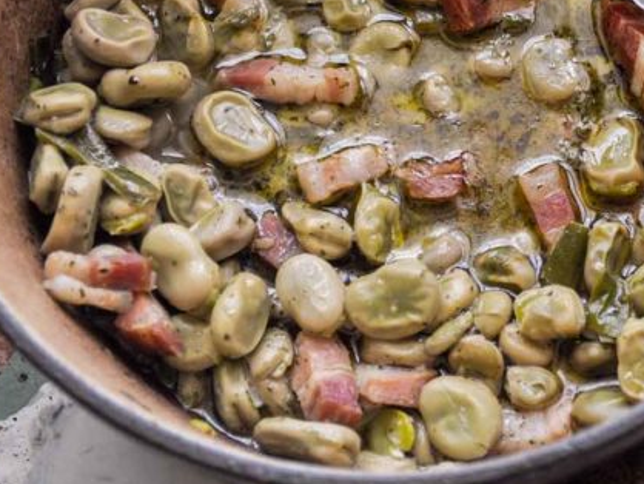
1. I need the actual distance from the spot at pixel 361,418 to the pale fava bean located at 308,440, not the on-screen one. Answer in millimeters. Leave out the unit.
19
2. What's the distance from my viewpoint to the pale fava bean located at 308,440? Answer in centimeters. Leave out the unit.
51.1
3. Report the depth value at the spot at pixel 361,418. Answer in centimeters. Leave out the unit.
52.6
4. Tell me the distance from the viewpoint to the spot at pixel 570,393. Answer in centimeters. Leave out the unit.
53.5
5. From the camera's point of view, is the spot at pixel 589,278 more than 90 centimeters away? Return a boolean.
false
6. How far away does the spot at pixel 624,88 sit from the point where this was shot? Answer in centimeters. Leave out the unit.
55.6
